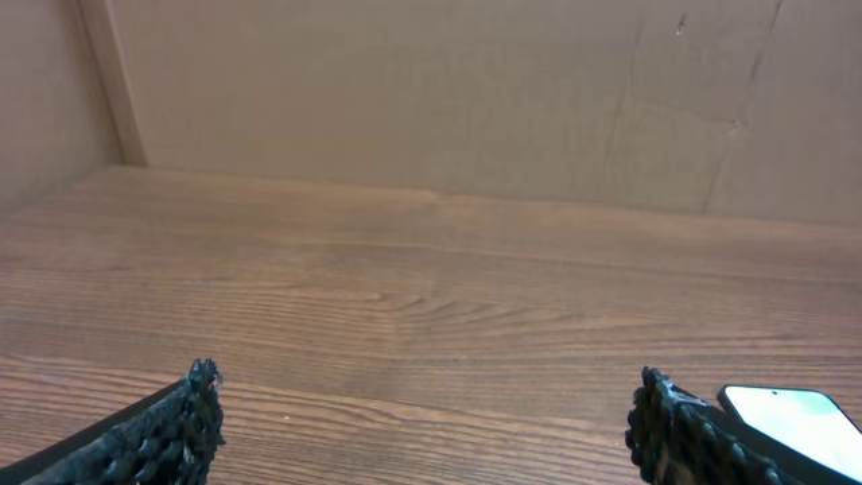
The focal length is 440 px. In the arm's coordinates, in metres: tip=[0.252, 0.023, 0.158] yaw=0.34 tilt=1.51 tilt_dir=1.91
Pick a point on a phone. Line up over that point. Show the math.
Phone: at (795, 415)
Where the gripper would land: below the image
Gap right in the image: about 0.259 m
Gap up in the image: about 0.135 m
Image right, in the arm's axes = (cos(yaw), sin(yaw)) = (cos(0.34), sin(0.34)) = (0.943, 0.333)
Image up, in the arm's axes = (-sin(yaw), cos(yaw)) = (-0.333, 0.943)
Move = gap right * image right + gap up * image up = 0.259 * (0.943, 0.333) + 0.135 * (-0.333, 0.943) = (0.199, 0.214) m
Goal = tip + move = (0.252, 0.023) + (0.199, 0.214) = (0.451, 0.237) m
Length of the move = sqrt(0.199^2 + 0.214^2) = 0.292 m
Already lined up (within 0.02 m)? 0.292 >= 0.02, so no
